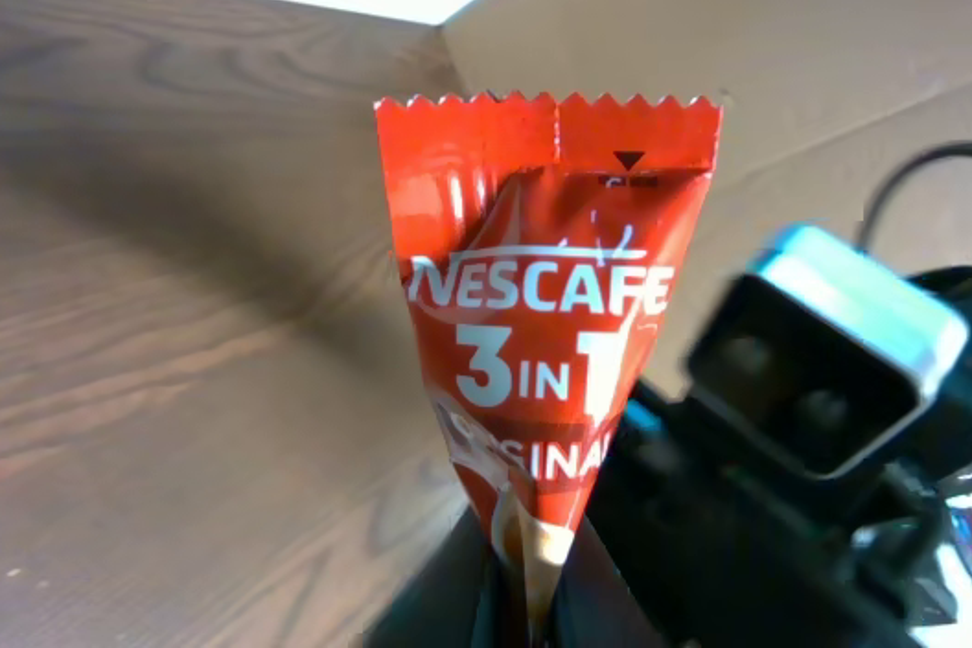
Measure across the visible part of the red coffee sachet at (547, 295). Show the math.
Real size ≈ 6.3 cm
Edges: (547, 96), (547, 610)
Apparent size = 610 - 96 = 514 px
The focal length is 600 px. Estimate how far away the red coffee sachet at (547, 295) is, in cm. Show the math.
Depth = focal length · real size / apparent size = 600 · 6.3 / 514 = 7.4 cm
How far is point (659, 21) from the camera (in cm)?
83.9
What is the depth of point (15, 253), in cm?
39.5
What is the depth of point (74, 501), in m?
0.382
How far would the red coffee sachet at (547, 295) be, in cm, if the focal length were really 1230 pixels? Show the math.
Depth = focal length · real size / apparent size = 1230 · 6.3 / 514 = 15.1 cm
